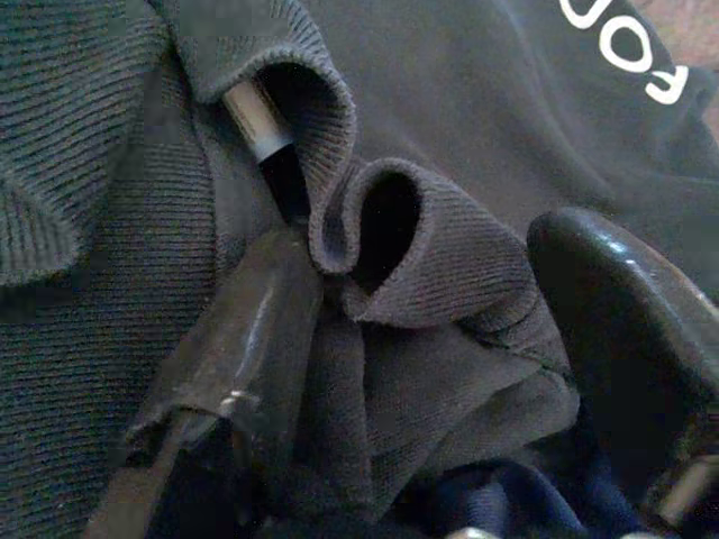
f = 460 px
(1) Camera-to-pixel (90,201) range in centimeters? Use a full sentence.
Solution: Pixel (90,201) has a depth from the camera of 8.0 centimeters.
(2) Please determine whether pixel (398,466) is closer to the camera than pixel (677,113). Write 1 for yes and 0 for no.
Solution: 1
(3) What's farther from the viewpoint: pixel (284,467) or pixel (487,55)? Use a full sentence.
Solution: Of pixel (284,467) and pixel (487,55), the more remote from the camera is pixel (487,55).
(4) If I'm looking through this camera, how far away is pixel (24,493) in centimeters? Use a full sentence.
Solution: From the lens, pixel (24,493) is about 7.4 centimeters away.
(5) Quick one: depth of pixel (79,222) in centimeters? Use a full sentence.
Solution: In camera coordinates, pixel (79,222) has a depth of 7.9 centimeters.
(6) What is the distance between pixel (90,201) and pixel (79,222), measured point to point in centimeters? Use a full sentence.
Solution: A string stretched from pixel (90,201) to pixel (79,222) would measure 0.4 centimeters.
